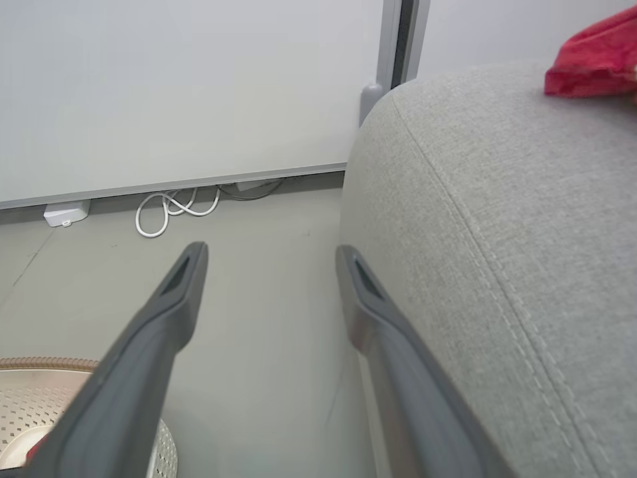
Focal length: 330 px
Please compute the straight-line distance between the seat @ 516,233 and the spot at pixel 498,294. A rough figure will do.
3 cm
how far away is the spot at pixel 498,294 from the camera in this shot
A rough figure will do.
16 cm
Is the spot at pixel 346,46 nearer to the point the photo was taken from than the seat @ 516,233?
no
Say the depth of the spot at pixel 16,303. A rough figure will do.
53 cm
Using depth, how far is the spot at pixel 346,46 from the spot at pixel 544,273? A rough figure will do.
52 cm
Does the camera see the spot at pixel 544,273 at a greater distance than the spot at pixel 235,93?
no
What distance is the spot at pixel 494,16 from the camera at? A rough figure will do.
55 cm
